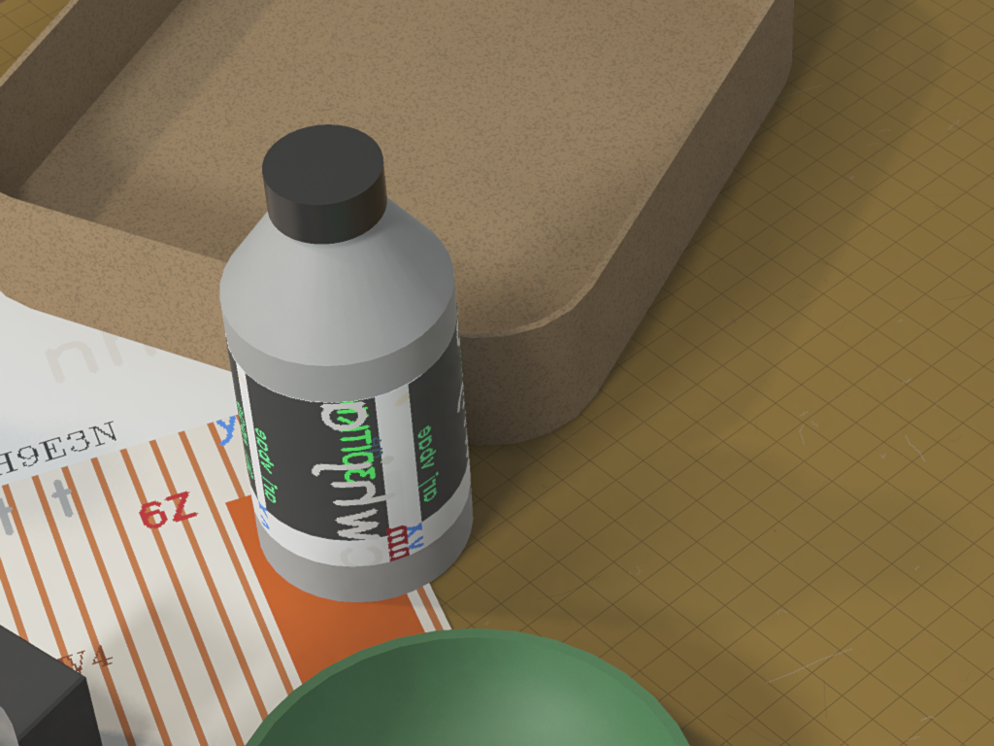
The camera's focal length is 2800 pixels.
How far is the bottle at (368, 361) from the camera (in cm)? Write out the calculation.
Physical size ≈ 5.9 cm
Opposite edges: (232, 373), (460, 353)
Size in the image = √((460 - 232)² + (373 - 353)²) = 229 px
Depth = focal length · physical size / size in the image = 2800 · 5.9 / 229 = 72.1 cm
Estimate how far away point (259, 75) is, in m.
0.916
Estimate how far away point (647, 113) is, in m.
0.894
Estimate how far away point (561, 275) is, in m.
0.843
